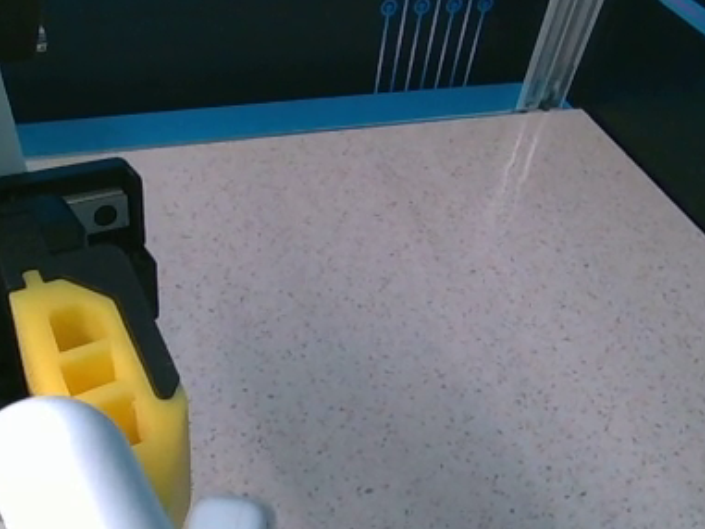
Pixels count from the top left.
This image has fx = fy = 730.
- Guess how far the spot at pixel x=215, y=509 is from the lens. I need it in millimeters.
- The depth is 407 mm.
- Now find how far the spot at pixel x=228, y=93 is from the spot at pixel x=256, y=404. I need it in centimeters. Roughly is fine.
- That's roughly 39 cm.
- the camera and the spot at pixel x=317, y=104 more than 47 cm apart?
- Yes
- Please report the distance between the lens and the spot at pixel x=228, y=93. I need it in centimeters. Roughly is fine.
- Depth: 76 cm.
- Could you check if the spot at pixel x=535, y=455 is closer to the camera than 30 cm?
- No
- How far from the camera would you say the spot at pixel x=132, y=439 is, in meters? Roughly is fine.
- It's about 0.14 m away.
